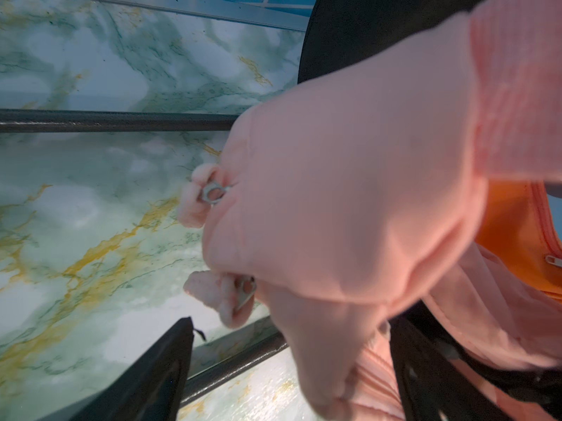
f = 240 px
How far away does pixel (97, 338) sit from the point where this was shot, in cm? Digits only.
15.9
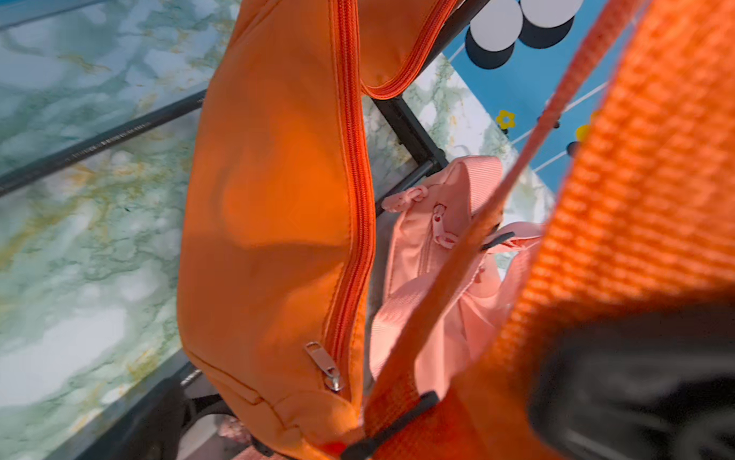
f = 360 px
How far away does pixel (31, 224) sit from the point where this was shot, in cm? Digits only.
24.9
